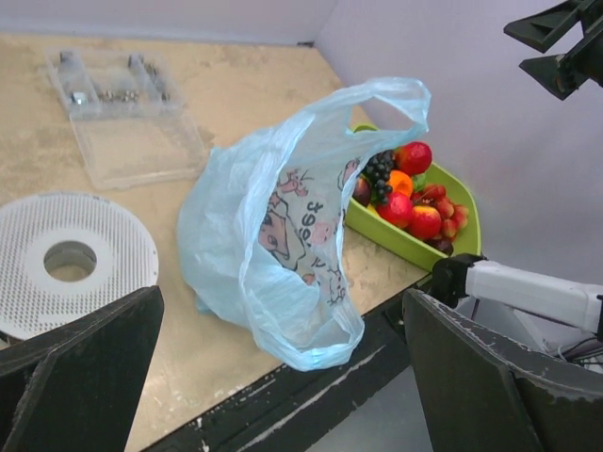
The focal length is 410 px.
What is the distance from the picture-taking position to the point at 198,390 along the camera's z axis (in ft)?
1.72

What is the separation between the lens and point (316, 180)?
58.9 centimetres

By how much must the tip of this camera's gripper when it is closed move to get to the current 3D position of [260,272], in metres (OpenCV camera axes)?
(-0.044, 0.032, 0.356)

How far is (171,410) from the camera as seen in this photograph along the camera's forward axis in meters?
0.50

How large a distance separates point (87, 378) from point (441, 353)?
0.09 m

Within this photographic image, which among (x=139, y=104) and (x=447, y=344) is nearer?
(x=447, y=344)

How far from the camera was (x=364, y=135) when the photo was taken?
55.0cm

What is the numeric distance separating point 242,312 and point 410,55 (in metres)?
0.79

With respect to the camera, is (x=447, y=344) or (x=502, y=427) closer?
(x=502, y=427)

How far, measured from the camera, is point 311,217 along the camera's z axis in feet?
1.85

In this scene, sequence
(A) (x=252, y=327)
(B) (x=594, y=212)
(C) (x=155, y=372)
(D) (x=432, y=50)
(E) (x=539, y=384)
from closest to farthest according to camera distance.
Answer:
1. (E) (x=539, y=384)
2. (A) (x=252, y=327)
3. (C) (x=155, y=372)
4. (B) (x=594, y=212)
5. (D) (x=432, y=50)

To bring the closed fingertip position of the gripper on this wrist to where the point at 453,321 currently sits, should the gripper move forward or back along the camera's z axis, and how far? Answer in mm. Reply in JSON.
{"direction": "back", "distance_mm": 41}

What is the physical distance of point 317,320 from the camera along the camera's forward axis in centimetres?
54.0

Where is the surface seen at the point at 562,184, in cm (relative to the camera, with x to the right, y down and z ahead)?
(53.4, -8.6, 81.9)

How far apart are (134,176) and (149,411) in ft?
1.17

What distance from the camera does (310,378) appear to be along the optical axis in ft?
1.97

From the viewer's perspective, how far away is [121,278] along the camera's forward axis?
0.49 meters

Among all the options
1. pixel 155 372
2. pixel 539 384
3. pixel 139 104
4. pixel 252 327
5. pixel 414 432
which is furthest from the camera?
pixel 139 104

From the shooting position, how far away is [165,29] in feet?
2.88

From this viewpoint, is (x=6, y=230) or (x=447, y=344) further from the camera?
(x=6, y=230)

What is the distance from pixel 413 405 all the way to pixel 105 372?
2.143ft

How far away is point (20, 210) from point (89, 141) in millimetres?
209

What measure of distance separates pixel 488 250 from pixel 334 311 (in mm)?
604

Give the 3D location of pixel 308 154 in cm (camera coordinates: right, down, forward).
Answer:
(1.0, -10.0, 57.4)

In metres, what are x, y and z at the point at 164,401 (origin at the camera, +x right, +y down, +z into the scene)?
(-0.170, 0.218, 0.497)

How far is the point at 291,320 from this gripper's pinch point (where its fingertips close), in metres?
0.40

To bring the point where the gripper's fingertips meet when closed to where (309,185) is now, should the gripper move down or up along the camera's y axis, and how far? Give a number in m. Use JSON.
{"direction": "up", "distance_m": 0.083}
